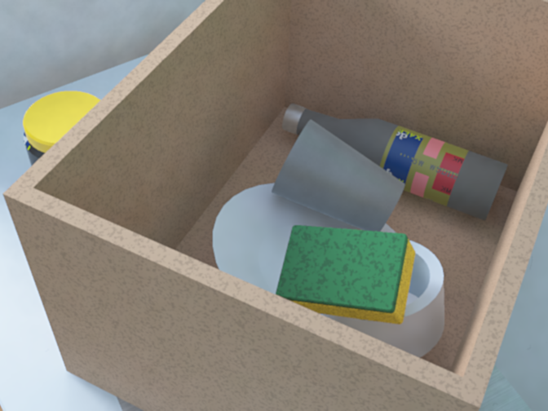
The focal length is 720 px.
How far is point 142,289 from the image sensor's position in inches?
17.36

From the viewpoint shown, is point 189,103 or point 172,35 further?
point 189,103

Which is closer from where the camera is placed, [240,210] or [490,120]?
[240,210]

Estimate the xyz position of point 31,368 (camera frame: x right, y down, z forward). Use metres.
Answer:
(-0.203, 0.136, 0.605)

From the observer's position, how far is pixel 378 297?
48.2cm

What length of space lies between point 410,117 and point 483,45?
4.75 inches

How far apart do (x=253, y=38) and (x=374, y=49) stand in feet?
0.42

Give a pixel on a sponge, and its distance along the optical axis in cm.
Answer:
(348, 272), 49.8 cm

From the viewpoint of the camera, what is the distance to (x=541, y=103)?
0.68 meters

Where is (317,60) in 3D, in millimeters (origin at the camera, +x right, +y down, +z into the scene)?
(46, -154, 765)

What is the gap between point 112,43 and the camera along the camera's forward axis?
89.3cm

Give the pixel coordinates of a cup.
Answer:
(338, 180)

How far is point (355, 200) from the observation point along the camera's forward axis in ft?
2.06

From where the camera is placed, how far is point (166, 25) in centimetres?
92.6

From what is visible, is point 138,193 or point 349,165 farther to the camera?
point 349,165

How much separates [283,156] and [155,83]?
266 millimetres

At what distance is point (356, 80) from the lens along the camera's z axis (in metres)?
0.76

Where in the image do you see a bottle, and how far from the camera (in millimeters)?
(414,160), 709 millimeters

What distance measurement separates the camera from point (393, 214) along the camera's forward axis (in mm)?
731

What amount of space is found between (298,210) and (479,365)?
1.069 feet
